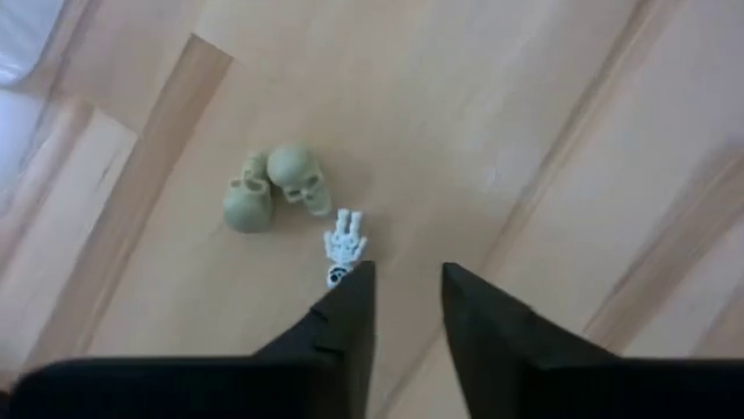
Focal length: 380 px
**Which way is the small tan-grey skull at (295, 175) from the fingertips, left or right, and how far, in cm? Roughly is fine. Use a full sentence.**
The left/right gap between the gripper fingers and the small tan-grey skull at (295, 175) measures 4 cm to the left.

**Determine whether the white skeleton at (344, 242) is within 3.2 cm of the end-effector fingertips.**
no

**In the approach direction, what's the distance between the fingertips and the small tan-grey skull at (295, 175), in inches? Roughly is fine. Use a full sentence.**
Along the gripper's pointing direction, the small tan-grey skull at (295, 175) lies ahead of the fingertips by 2 in.

